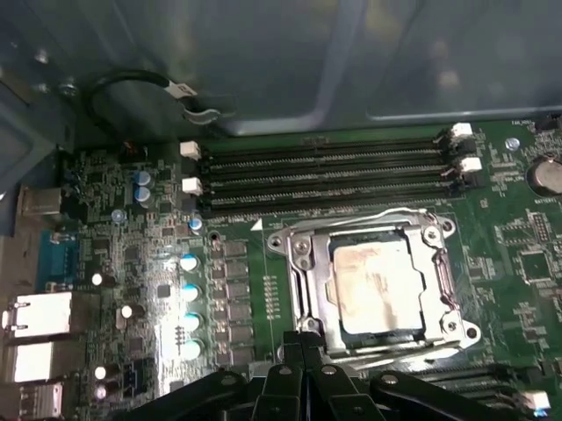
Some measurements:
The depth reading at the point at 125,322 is 17.0 centimeters.
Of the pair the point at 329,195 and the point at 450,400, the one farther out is the point at 329,195.
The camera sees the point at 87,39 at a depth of 12.5 centimeters.
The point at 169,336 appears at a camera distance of 17.0 centimeters.
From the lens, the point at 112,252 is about 18.0 centimeters away.
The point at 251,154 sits 19.5 centimeters from the camera.
